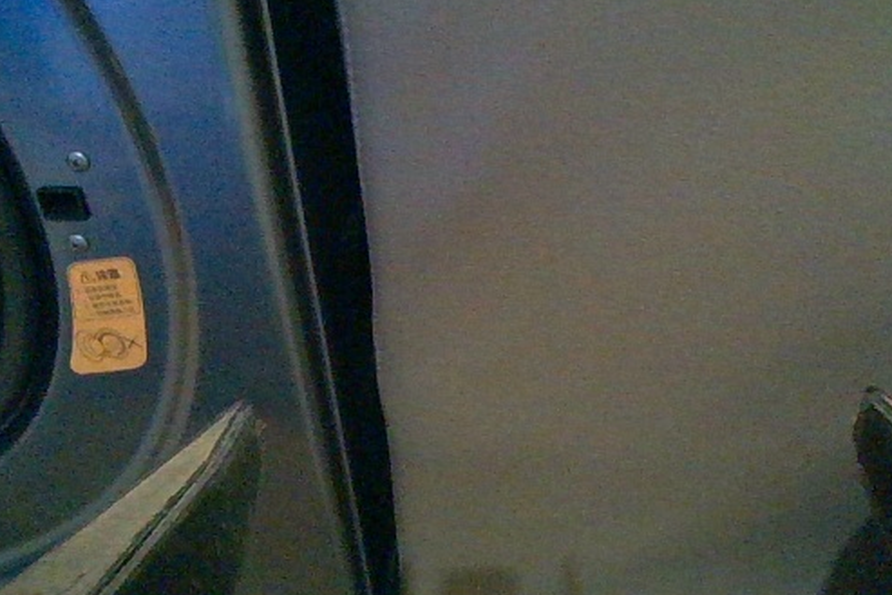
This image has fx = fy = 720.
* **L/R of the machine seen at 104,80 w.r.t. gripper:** left
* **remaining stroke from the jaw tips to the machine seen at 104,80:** 18 cm
